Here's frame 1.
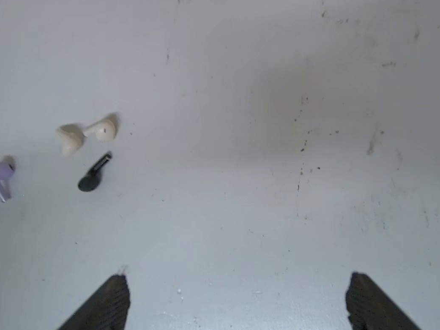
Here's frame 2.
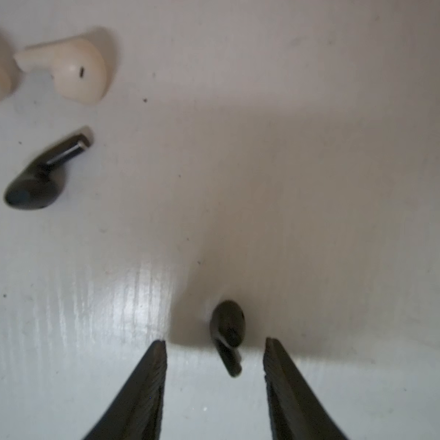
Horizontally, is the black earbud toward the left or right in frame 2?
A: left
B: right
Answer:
A
